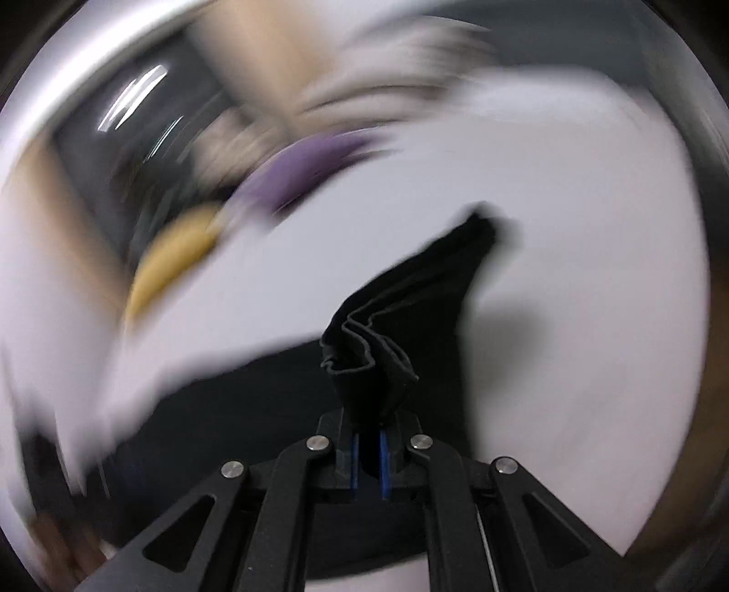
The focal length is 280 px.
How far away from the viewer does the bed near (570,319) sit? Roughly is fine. Somewhere near 174 mm.
